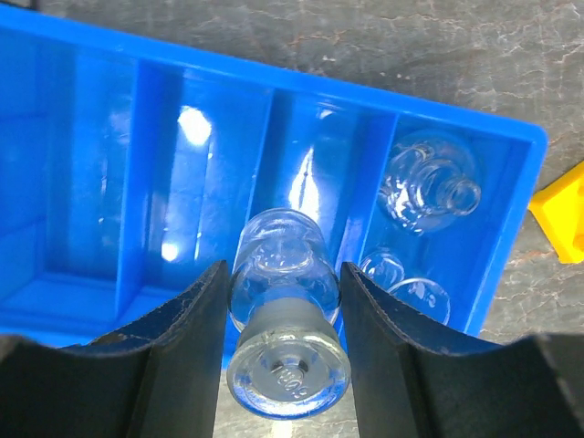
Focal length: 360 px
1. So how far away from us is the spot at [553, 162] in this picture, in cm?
I'd say 31.1 centimetres.
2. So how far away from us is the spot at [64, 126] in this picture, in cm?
I'd say 27.0 centimetres.
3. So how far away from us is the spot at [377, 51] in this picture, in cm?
I'd say 27.6 centimetres.
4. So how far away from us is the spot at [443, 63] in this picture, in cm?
I'd say 28.2 centimetres.
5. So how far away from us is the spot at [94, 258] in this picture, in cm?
I'd say 30.0 centimetres.
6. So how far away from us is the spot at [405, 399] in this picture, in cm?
I'd say 6.3 centimetres.
